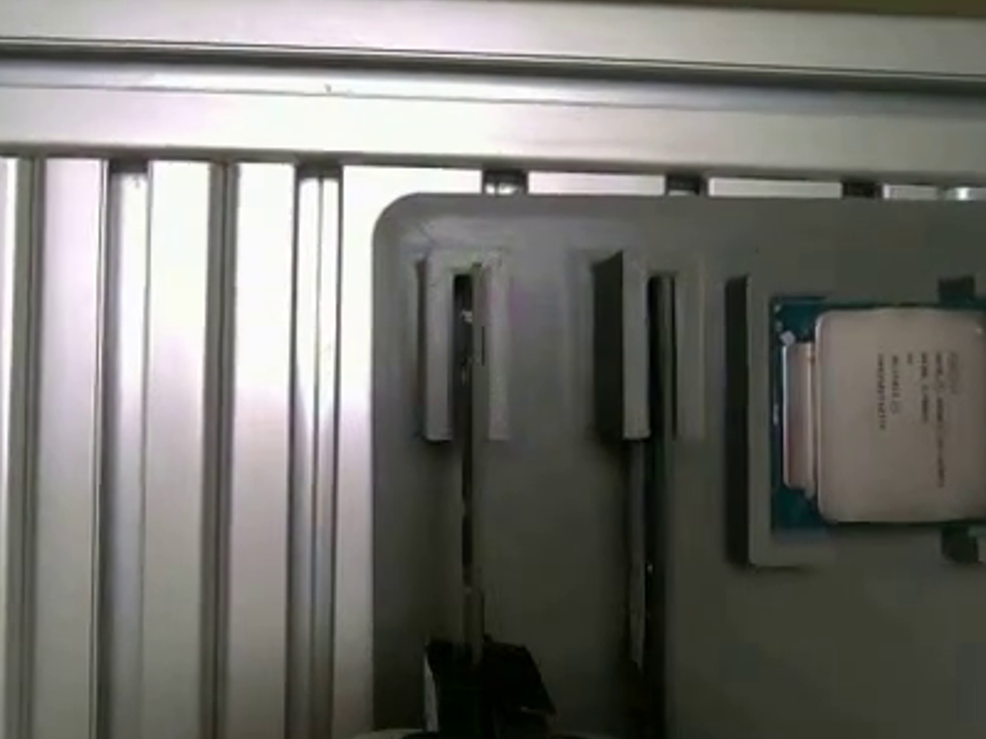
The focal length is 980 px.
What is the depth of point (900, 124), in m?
0.214
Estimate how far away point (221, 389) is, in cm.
20.6
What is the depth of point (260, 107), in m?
0.206
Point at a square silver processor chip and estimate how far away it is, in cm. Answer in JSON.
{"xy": [905, 379], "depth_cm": 19.0}
